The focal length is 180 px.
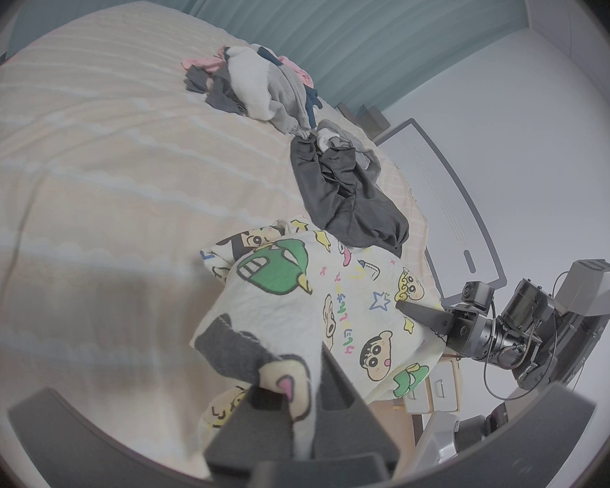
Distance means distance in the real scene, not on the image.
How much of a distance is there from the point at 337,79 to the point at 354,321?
5.687 feet

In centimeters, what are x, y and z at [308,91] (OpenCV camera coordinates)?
(1.1, -40.8, 40.1)

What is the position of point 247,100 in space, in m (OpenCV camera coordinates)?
(-0.112, -0.282, 0.292)

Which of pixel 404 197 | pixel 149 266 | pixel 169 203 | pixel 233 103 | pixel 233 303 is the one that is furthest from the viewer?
pixel 404 197

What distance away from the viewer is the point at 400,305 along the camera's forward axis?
0.194 m

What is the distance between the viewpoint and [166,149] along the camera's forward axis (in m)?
0.176

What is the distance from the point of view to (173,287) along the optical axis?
13.7cm

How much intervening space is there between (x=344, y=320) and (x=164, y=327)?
0.154 metres

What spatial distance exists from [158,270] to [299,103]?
44.5cm

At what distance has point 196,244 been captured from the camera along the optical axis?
0.554 feet

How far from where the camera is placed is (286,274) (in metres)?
0.077

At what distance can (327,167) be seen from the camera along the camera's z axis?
41.9 cm

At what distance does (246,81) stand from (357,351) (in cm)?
45.0

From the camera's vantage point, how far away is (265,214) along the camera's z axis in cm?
25.5

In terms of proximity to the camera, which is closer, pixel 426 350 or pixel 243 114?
pixel 426 350

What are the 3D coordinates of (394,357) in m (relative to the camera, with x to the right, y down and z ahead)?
(0.093, 0.118, 0.160)

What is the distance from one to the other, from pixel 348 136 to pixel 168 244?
21.77 inches

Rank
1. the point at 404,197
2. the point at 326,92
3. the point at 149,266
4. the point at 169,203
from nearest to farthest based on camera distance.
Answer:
the point at 149,266
the point at 169,203
the point at 404,197
the point at 326,92

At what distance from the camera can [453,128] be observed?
1.031 m

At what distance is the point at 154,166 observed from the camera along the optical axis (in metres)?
0.159

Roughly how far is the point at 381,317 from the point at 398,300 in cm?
4.5

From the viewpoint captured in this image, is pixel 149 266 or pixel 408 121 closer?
pixel 149 266
